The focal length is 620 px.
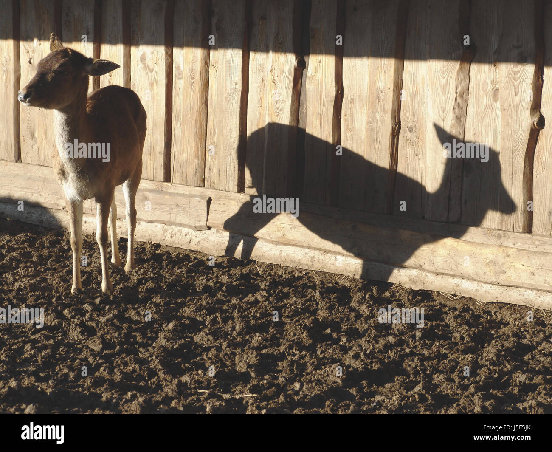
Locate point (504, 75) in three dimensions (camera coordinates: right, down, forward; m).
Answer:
(2.00, -1.31, 5.42)

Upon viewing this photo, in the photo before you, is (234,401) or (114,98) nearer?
(234,401)

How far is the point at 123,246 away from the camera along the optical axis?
23.8 feet

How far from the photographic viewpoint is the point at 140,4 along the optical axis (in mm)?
7012

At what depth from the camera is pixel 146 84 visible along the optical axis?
7.12m

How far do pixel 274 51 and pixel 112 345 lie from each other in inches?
132

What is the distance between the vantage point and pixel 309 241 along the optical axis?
259 inches

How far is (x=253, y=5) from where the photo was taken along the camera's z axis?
253 inches

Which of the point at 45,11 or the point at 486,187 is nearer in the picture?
the point at 486,187

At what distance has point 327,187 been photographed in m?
6.41

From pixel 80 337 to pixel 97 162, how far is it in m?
1.56

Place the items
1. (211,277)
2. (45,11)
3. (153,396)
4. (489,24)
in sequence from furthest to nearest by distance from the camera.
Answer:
1. (45,11)
2. (211,277)
3. (489,24)
4. (153,396)

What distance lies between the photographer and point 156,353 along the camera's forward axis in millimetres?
4828

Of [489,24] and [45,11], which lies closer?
[489,24]

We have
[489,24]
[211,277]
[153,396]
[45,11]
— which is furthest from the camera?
[45,11]

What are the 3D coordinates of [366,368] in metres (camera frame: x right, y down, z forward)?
(0.69, 1.08, 4.68)

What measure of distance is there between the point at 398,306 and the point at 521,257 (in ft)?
3.92

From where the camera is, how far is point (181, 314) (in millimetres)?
5562

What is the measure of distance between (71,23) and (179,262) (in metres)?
3.24

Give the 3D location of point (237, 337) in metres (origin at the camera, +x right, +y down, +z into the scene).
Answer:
(-0.32, 0.93, 5.16)

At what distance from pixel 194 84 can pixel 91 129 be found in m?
1.59

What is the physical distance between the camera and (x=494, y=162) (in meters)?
5.63

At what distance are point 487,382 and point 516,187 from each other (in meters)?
1.94
